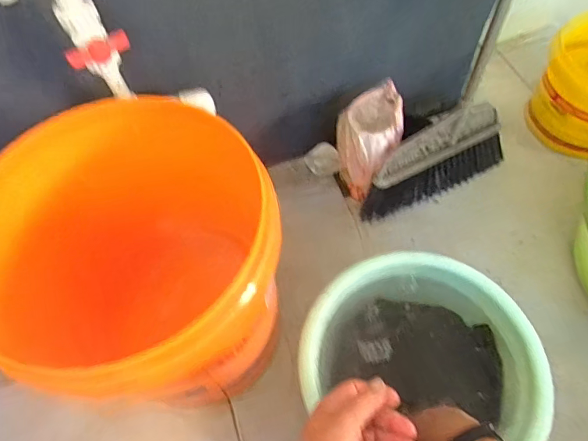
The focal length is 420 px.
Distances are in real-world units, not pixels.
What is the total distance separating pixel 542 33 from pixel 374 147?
61.4 cm

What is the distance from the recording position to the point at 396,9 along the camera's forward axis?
677 mm

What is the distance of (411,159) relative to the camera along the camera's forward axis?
0.728 metres

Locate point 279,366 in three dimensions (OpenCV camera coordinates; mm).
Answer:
(-23, 233, 667)

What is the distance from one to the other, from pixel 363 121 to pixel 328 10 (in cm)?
17.9

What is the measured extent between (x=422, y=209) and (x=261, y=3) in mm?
458

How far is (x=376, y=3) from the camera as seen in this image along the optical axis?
2.152ft

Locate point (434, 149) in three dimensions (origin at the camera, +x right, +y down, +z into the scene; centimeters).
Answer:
(24.7, -12.5, 73.4)

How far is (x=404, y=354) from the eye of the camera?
22.40 inches

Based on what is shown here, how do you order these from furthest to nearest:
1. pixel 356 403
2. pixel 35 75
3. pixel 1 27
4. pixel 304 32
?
pixel 304 32, pixel 35 75, pixel 1 27, pixel 356 403

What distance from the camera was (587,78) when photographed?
0.871m

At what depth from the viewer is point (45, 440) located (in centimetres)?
61.4

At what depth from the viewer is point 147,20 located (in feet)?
1.805

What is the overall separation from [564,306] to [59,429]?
842 millimetres

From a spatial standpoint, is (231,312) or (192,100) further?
(192,100)

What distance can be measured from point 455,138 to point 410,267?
27.8 centimetres

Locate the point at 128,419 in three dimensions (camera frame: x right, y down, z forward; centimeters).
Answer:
(-24.5, 29.5, 62.0)

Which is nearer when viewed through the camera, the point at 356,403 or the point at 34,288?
the point at 356,403

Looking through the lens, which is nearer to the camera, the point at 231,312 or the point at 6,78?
the point at 231,312

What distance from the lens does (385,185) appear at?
0.717 meters

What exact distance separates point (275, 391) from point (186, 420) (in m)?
0.137

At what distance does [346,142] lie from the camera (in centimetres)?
72.6

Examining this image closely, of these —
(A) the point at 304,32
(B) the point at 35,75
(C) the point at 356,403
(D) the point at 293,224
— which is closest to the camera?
(C) the point at 356,403
